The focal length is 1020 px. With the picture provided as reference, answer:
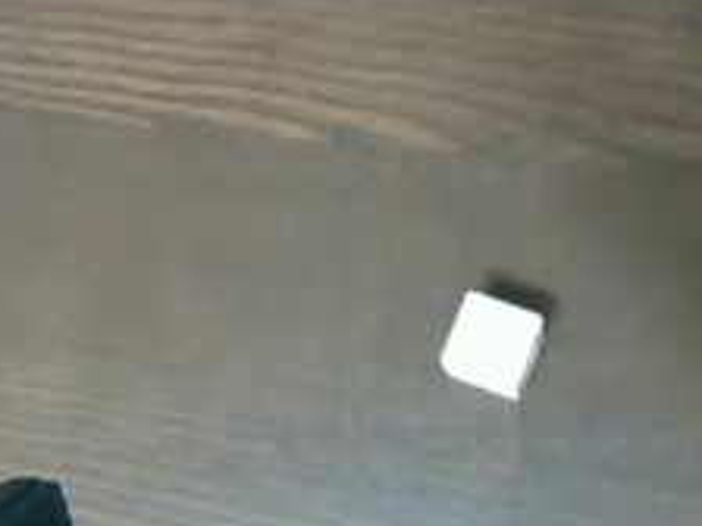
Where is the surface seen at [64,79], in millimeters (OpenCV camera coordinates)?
(-128, -85, 490)

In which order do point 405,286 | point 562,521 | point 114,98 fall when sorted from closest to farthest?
point 562,521 → point 405,286 → point 114,98

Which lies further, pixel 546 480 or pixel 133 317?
pixel 133 317

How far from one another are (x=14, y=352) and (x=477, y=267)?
0.20m

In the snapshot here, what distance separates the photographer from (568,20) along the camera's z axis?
44.5 centimetres

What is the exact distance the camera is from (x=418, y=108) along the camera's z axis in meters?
0.45

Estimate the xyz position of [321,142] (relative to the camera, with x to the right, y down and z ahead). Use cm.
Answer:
(-1.2, -5.3, 45.5)

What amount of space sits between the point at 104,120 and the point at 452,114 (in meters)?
0.16

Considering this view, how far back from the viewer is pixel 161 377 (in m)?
0.44

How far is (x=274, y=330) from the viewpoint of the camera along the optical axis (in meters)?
0.43

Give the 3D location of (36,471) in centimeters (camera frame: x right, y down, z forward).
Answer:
(-12.2, 8.2, 44.1)

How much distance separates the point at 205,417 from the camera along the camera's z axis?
0.43 meters

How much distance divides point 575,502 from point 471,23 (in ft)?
0.70

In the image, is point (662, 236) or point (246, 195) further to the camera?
point (246, 195)

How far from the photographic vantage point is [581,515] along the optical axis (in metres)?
0.39

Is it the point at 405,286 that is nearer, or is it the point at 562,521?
the point at 562,521

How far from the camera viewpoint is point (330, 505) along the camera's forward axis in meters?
0.41

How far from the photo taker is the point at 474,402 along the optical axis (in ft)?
1.34

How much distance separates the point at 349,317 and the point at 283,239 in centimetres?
4.5

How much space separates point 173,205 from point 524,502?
19.6cm

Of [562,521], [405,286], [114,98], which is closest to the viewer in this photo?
[562,521]

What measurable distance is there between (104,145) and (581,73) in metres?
0.21

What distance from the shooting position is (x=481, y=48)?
451mm
